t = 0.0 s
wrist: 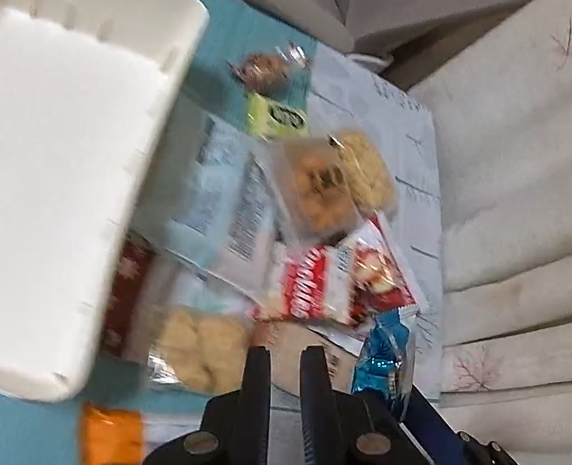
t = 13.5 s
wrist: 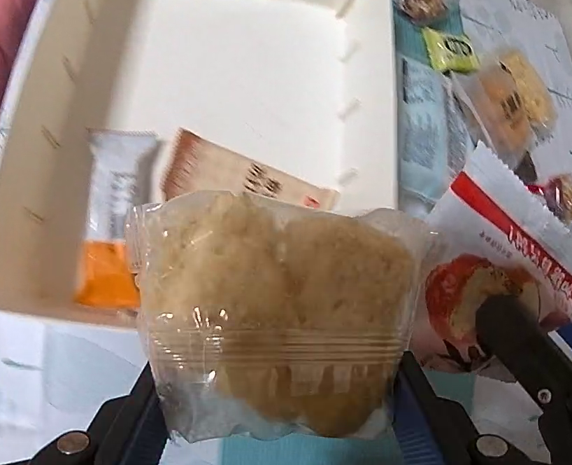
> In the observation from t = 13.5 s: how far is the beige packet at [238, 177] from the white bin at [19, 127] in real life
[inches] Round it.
6 in.
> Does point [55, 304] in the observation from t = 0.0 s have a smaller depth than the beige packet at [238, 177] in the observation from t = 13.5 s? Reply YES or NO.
YES.
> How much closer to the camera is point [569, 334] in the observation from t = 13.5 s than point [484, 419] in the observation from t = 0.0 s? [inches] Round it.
9 in.
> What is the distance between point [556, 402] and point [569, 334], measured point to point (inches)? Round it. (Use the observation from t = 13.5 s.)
2 in.
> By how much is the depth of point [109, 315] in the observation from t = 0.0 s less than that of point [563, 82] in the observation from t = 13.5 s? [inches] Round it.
7 in.
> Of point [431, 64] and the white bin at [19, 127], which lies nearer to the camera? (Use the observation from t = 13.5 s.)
The white bin at [19, 127].
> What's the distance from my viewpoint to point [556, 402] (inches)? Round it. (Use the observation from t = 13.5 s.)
4 in.
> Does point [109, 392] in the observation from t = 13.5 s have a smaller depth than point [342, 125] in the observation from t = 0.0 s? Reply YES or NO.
YES.
